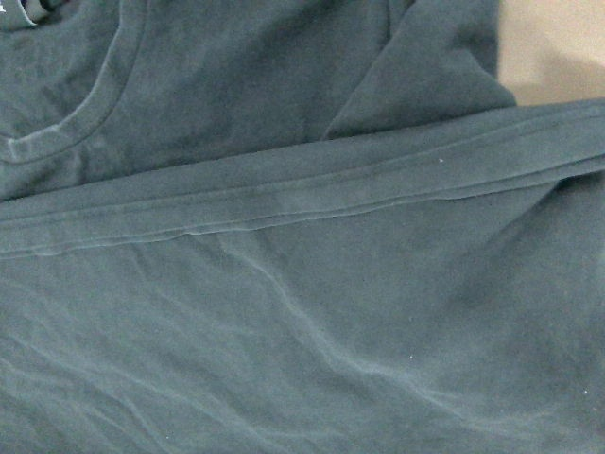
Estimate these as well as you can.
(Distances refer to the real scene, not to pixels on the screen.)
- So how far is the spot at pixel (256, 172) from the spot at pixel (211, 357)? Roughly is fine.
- 13 cm
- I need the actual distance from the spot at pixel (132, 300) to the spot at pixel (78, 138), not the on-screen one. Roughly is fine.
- 11 cm
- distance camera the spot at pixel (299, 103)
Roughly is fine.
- 23 cm
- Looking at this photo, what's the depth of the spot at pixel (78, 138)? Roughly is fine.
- 26 cm
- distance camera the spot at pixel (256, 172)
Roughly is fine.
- 24 cm
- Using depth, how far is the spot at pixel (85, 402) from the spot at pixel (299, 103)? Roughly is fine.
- 28 cm
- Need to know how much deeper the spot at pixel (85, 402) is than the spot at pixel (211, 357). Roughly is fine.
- 5 cm
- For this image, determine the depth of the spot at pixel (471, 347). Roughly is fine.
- 22 cm
